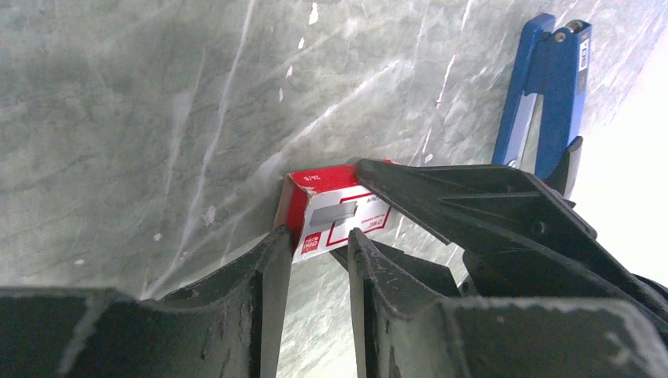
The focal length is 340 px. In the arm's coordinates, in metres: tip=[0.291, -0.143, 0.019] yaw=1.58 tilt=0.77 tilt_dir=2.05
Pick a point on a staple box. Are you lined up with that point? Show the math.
Staple box: pixel (328, 205)
Spot straight below the gripper: (295, 212)
Gap right in the picture ~ 0.006 m
Gap up in the picture ~ 0.011 m
Picture right, in the arm's axes = (cos(yaw), sin(yaw)) = (cos(1.58), sin(1.58)) = (-0.009, 1.000)
Picture up, in the arm's axes = (-sin(yaw), cos(yaw)) = (-1.000, -0.009)
Move = gap right * picture right + gap up * picture up = 0.006 * (-0.009, 1.000) + 0.011 * (-1.000, -0.009) = (-0.011, 0.006) m
Target = tip + move = (0.291, -0.143) + (-0.011, 0.006) = (0.280, -0.137) m
Distance to move = sqrt((-0.011)**2 + 0.006**2) = 0.013 m
Lined up (within 0.02 m)? 0.013 < 0.02, so yes
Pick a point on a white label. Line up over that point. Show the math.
White label: pixel (583, 64)
Spot straight below the gripper: (295, 212)
Gap right in the picture ~ 0.207 m
Gap up in the picture ~ 0.047 m
Picture right, in the arm's axes = (cos(yaw), sin(yaw)) = (cos(1.58), sin(1.58)) = (-0.009, 1.000)
Picture up, in the arm's axes = (-sin(yaw), cos(yaw)) = (-1.000, -0.009)
Move = gap right * picture right + gap up * picture up = 0.207 * (-0.009, 1.000) + 0.047 * (-1.000, -0.009) = (-0.049, 0.207) m
Target = tip + move = (0.291, -0.143) + (-0.049, 0.207) = (0.242, 0.064) m
Distance to move = sqrt((-0.049)**2 + 0.207**2) = 0.213 m
Lined up before moving (within 0.02 m)? 0.213 >= 0.02, so no
